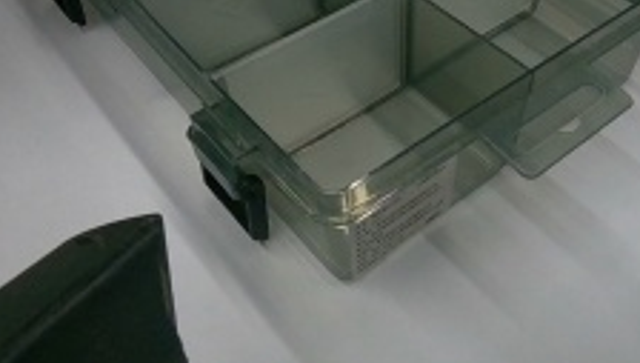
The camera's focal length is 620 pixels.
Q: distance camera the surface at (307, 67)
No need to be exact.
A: ~0.18 metres
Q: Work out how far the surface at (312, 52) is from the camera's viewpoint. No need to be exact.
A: ~0.17 metres
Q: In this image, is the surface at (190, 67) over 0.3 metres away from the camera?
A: nope
